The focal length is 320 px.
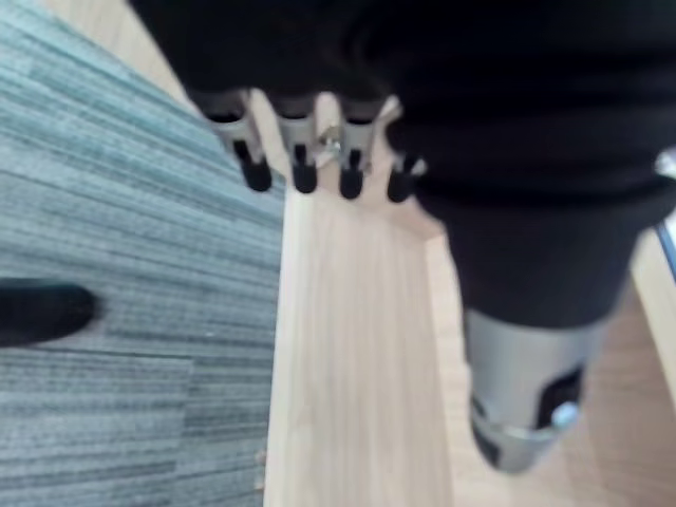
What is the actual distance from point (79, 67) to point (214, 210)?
25.3 cm

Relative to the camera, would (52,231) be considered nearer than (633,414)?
Yes

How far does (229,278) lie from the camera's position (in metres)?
0.493

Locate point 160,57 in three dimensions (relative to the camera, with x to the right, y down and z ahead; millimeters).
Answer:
(-235, -257, 406)

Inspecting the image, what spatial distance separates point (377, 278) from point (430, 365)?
0.214m

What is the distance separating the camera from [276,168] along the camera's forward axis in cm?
54.3

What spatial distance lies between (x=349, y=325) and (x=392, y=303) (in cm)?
12.7

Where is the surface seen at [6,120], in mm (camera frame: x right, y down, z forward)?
(-394, -162, 364)

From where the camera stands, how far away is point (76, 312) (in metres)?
0.354

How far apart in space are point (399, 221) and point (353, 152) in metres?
0.579

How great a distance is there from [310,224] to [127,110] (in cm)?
30.8

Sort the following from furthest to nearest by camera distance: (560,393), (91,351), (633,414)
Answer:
(633,414)
(91,351)
(560,393)

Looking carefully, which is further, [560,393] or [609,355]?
[609,355]

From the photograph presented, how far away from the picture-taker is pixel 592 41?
0.036 meters

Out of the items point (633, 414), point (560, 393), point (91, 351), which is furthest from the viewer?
point (633, 414)

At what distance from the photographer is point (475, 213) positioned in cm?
4.4

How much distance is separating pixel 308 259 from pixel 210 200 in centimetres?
18.1

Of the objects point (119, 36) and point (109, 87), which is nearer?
point (119, 36)

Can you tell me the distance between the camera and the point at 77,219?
0.386 meters

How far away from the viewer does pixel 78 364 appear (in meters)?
0.350

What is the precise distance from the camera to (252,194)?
1.860ft

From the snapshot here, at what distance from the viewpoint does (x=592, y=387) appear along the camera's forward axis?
0.469 metres

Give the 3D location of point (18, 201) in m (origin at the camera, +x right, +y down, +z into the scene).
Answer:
(-0.365, -0.066, 0.353)
